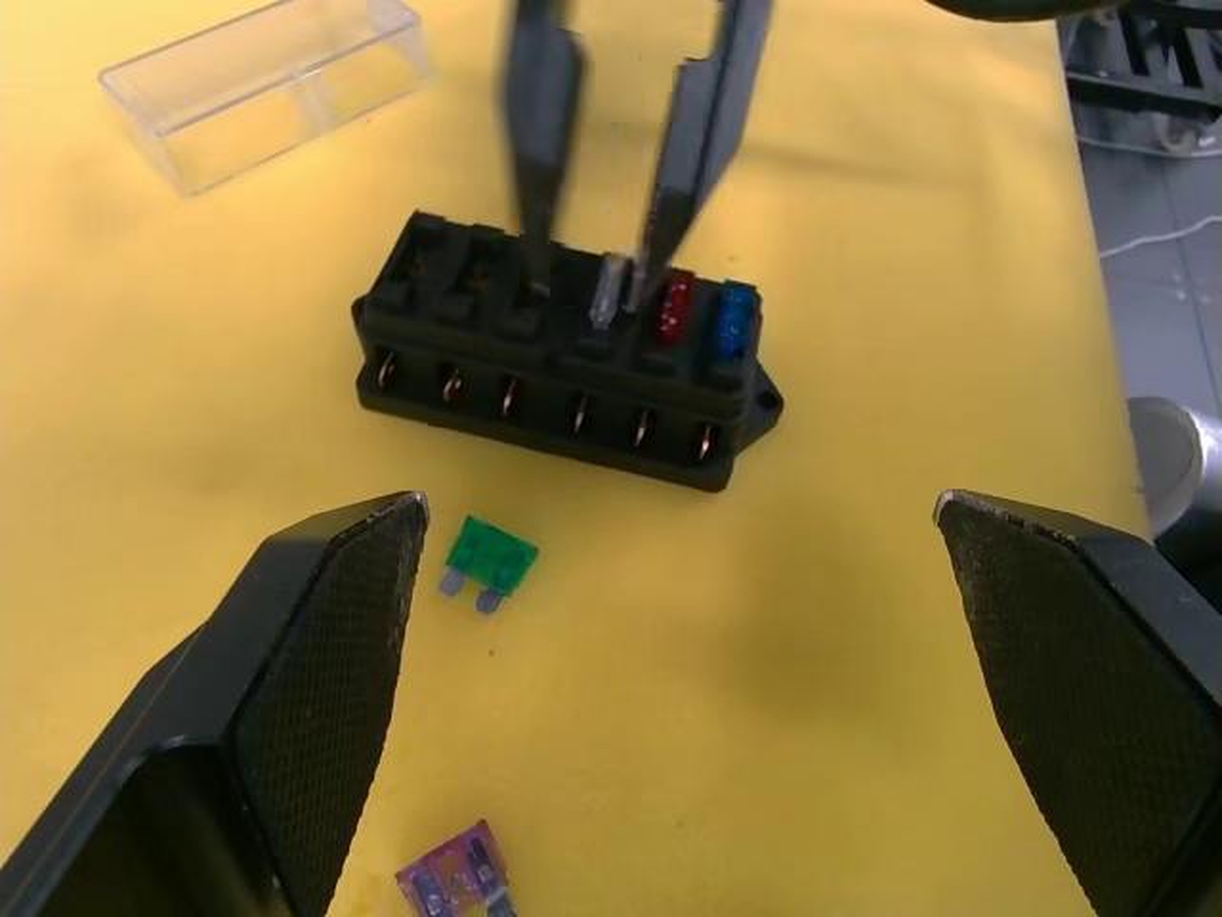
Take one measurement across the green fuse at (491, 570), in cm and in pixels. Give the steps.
True span ≈ 1.7 cm
Opposite edges: (451, 552), (518, 583)
Span in pixels = sqrt((518 - 451)^2 + (583 - 552)^2) = 74 px
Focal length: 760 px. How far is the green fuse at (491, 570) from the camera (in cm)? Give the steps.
Depth = focal length * true span / span in pixels = 760 * 1.7 / 74 = 17.5 cm
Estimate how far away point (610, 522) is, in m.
0.179
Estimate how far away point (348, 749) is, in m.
0.073
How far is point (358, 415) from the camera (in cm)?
19.3
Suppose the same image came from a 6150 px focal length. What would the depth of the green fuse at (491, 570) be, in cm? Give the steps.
Depth = focal length * true span / span in pixels = 6150 * 1.7 / 74 = 141.3 cm
